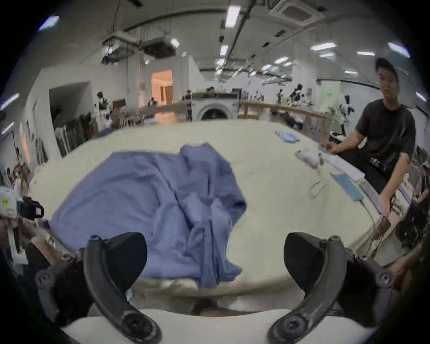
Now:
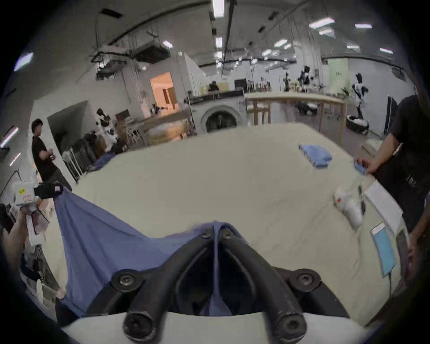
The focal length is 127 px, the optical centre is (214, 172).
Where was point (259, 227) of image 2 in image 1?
[243, 157]
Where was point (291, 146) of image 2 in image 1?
[269, 131]
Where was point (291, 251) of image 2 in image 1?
[266, 167]
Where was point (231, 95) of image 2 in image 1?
[228, 97]
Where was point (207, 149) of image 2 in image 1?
[205, 127]
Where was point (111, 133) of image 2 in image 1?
[107, 118]
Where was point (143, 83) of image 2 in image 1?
[144, 76]
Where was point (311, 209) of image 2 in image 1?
[279, 155]
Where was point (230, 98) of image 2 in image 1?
[226, 99]
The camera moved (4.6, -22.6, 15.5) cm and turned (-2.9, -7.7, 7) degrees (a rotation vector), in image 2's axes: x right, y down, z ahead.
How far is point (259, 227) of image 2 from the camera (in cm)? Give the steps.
In image 1: (243, 157)
Lens distortion: too large to triangulate
Depth ≈ 27.5 cm
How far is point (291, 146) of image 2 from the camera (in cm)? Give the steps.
In image 1: (269, 131)
Lens distortion: too large to triangulate
Depth ≈ 54.9 cm
